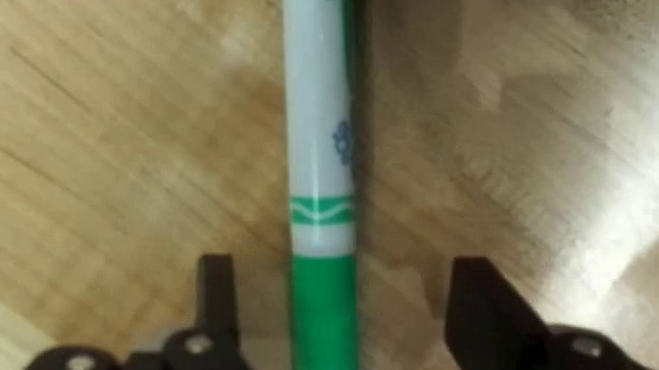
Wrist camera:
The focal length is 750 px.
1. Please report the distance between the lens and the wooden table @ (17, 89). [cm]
It's about 16.9 centimeters away.
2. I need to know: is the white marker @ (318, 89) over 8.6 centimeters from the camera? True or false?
True.
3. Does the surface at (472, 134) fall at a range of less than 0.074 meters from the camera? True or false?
False.
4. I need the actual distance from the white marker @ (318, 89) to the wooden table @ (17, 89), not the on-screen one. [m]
Around 0.071 meters.
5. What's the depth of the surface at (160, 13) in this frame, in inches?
Its depth is about 6.7 inches.
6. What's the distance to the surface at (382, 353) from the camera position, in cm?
Looks like 18.5 centimeters.
